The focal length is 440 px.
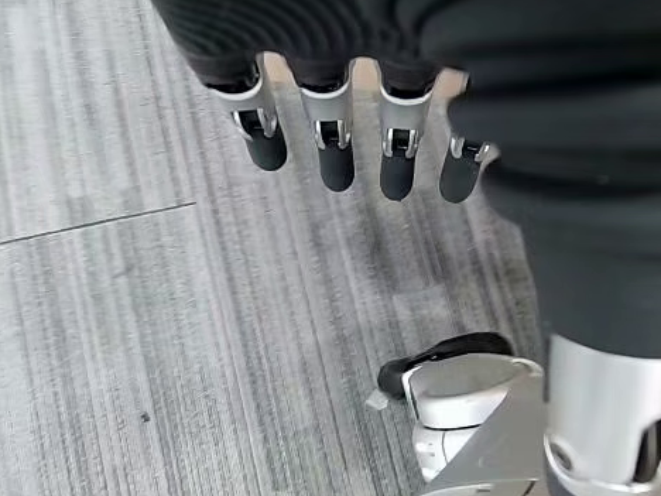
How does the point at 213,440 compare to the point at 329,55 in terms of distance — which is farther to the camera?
the point at 213,440

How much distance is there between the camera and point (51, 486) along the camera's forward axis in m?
0.557

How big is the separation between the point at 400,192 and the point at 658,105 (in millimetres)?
143

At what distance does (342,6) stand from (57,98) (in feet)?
2.494

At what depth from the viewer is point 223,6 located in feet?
0.258

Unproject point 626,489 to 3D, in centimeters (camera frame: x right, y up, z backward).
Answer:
(5.4, -4.4, -7.3)

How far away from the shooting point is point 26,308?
0.619 meters

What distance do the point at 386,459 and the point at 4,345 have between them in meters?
0.524

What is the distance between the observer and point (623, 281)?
0.194 feet

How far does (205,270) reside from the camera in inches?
24.72

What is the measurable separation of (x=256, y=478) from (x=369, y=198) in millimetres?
413

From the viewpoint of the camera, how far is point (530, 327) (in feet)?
1.975

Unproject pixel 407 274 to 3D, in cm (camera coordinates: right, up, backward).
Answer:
(11.1, -3.8, -62.2)

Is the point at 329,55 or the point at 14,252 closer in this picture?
the point at 329,55

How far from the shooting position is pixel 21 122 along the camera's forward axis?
2.268ft

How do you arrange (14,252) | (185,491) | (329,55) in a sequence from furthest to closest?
(14,252), (185,491), (329,55)

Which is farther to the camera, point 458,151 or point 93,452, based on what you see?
point 93,452

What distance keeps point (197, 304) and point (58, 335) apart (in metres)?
0.181

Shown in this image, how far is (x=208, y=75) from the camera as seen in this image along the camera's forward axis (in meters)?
0.116

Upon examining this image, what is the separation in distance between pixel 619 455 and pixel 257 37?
0.097 m

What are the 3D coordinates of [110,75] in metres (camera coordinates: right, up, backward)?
(-0.315, 0.246, -0.708)

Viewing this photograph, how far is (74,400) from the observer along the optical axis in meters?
0.585

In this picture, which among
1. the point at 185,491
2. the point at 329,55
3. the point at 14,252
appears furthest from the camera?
the point at 14,252
